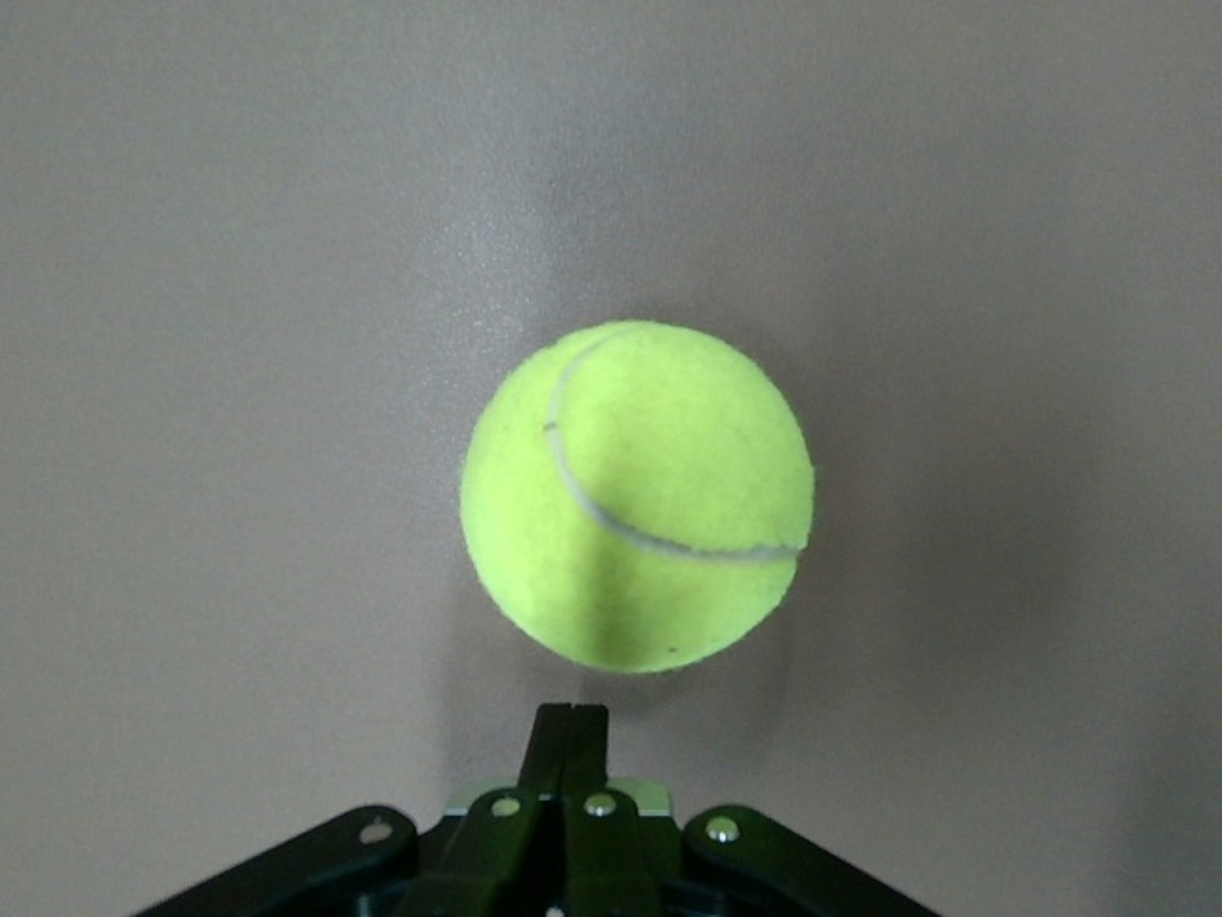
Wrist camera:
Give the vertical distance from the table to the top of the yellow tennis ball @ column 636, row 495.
5.5 centimeters
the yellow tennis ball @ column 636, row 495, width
6.3 centimeters
